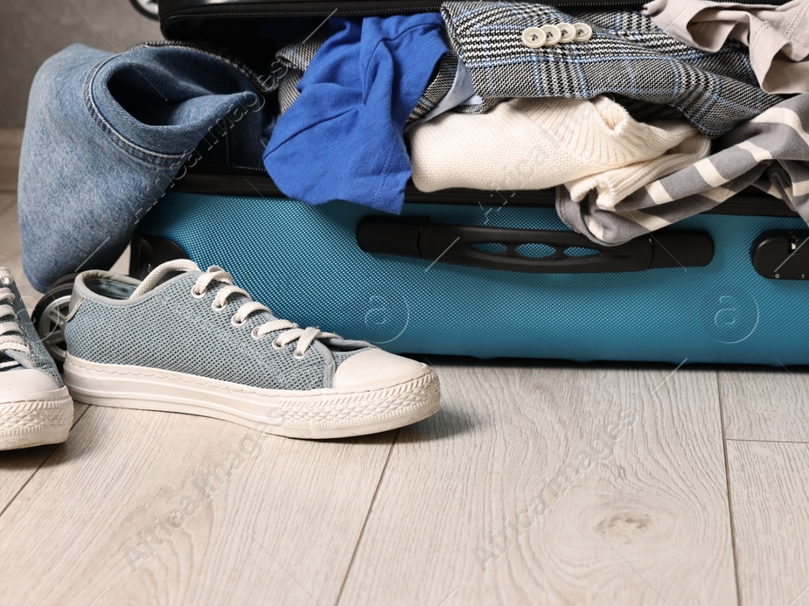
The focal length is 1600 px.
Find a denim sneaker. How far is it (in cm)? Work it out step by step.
Position in the image: (229, 358)
Edge pixels: (44, 316), (435, 407)
Apparent span = √((435 - 44)² + (407 - 316)²) = 401 px
Real span ≈ 25.0 cm
Distance from the camera = focal length × real span / apparent span = 1600 × 25.0 / 401 = 99.8 cm
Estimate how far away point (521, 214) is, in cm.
104.0
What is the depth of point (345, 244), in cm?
105.5
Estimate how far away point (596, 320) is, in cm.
105.9
